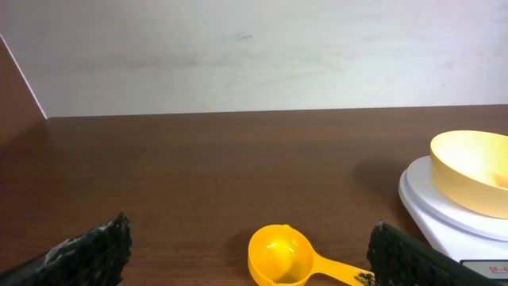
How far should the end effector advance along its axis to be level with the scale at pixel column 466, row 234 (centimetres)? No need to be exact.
13 cm from the fingertips.

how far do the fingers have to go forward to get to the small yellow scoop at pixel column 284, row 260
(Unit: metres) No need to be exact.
0.12 m.

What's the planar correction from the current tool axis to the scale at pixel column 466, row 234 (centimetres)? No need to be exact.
You'd move 22 cm right and 13 cm down.

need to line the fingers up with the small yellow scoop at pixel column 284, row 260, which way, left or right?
Right, I think.

